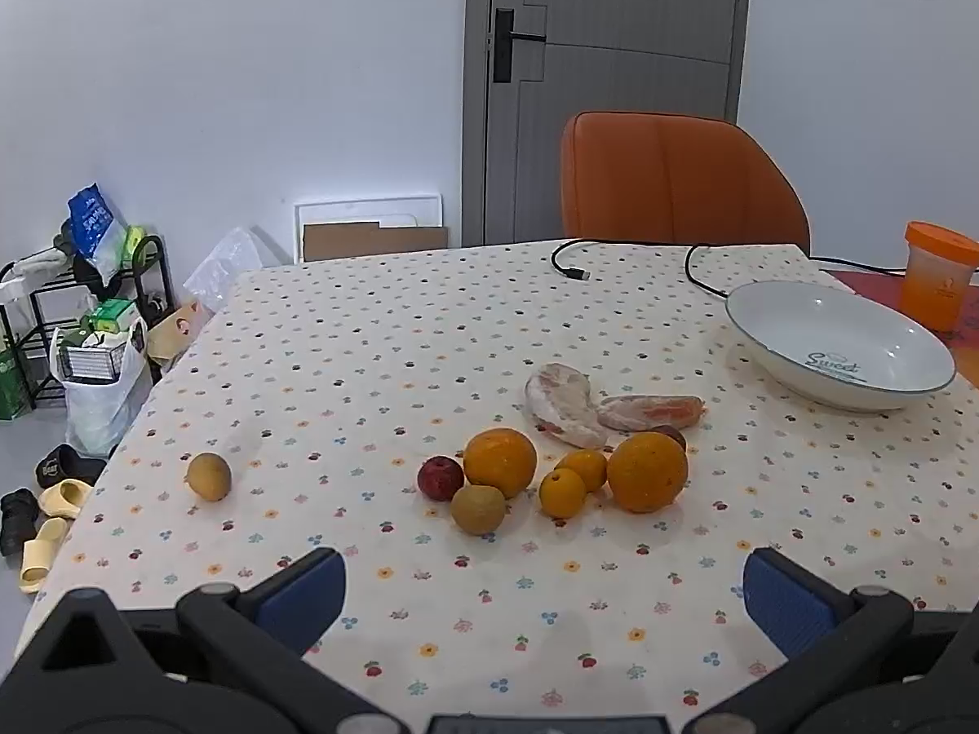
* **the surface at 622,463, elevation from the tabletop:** 3.0 cm
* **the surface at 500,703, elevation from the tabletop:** 0.0 cm
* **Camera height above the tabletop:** 22.3 cm
